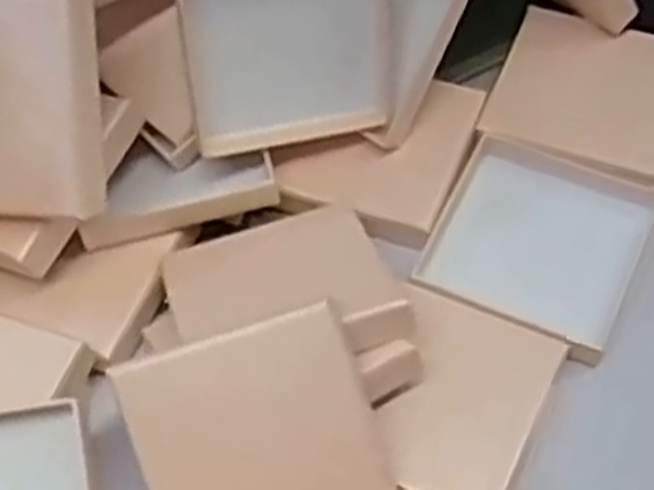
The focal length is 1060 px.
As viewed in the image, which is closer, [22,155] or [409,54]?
[22,155]

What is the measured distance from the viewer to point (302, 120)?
1.362 ft

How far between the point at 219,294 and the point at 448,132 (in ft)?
0.406

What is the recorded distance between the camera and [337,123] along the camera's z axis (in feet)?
1.372

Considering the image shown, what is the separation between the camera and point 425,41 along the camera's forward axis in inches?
16.05

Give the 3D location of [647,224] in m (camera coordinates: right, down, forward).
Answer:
(0.126, -0.008, 0.410)

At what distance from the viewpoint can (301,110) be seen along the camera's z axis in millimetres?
415

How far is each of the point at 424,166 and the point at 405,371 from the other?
10.4cm

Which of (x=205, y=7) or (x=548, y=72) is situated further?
(x=548, y=72)

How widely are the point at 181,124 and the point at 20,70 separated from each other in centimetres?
6.9

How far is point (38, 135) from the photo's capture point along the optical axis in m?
0.367

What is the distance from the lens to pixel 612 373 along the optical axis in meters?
0.379

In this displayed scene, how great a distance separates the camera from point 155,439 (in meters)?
0.340

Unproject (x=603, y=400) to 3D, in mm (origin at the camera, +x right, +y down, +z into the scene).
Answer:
(100, 56, 375)

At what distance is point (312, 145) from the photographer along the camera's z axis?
0.416m

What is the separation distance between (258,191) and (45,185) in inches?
3.08

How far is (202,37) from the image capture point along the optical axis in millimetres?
390

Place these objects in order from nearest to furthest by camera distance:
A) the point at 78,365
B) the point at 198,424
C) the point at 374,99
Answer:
the point at 198,424, the point at 78,365, the point at 374,99

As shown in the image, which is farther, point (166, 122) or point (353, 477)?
point (166, 122)

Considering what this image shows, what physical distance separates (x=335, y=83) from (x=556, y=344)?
13.1 centimetres

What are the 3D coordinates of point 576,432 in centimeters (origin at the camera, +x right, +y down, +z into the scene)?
(8.8, 6.6, 36.8)

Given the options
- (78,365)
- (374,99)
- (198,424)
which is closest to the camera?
(198,424)

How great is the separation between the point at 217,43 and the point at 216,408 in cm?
13.7
